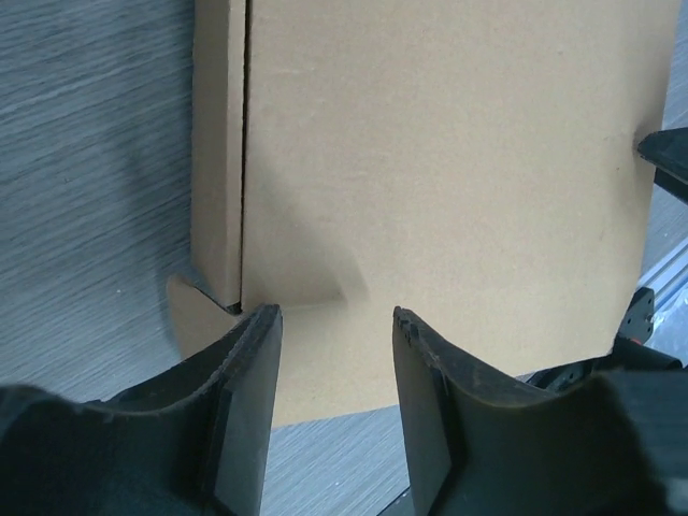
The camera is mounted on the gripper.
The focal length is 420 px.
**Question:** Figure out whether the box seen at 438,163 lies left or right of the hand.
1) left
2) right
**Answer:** 2

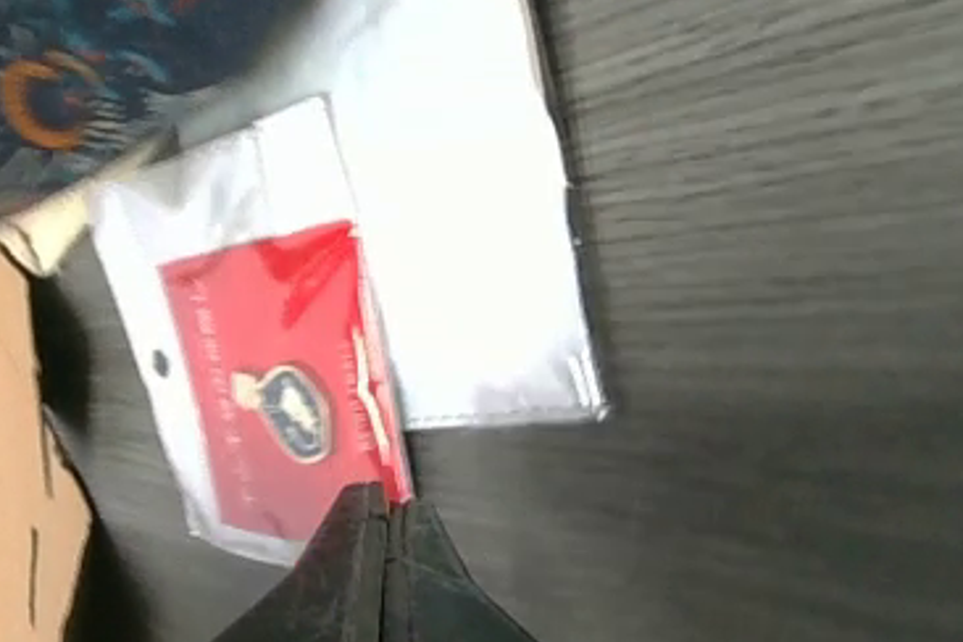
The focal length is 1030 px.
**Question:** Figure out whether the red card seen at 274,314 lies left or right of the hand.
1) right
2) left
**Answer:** 2

